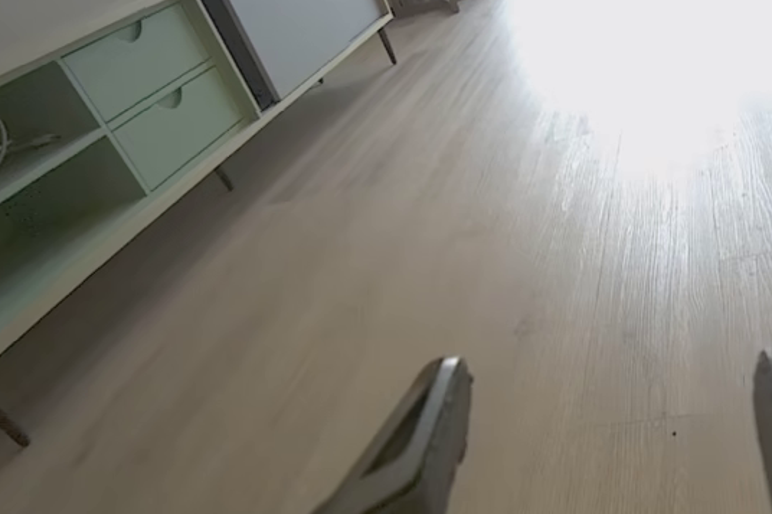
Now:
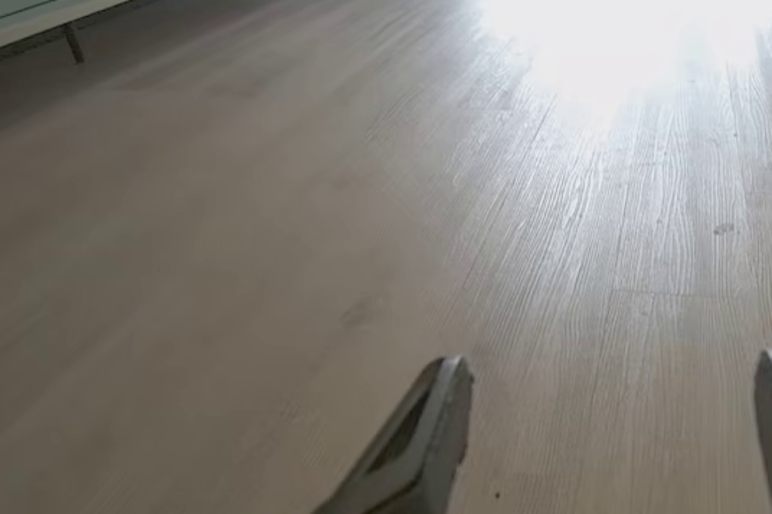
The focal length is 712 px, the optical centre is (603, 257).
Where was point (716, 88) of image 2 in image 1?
[767, 61]
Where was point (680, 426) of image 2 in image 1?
out of view
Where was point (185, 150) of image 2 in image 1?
[343, 238]
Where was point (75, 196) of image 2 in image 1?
[276, 296]
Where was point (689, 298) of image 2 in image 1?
out of view
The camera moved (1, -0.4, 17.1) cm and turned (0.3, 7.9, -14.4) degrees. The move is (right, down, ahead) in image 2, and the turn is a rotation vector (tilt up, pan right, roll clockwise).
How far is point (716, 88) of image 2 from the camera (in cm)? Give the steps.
Same point in image 1: (767, 61)
Lens distortion: small
Corrected for the turn = (767, 61) rotated by (-0.3, -7.9, 14.4) degrees = (709, 104)
Disparity in y = 104 - 88 = 16 px
Pixels from centre = 104 - 257 = -153 px
Depth = (focal length * move down - pixels from centre * move ahead) / disparity = (712 * (-0.4) - (-153) * 17.1) / 16 = (-284.8 - (-2616.3)) / 16 = 2331.5 / 16 = 145.7 cm
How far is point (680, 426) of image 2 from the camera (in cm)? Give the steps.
Same point in image 1: out of view, so can't triangulate
Depth by eye: about 67.1 cm
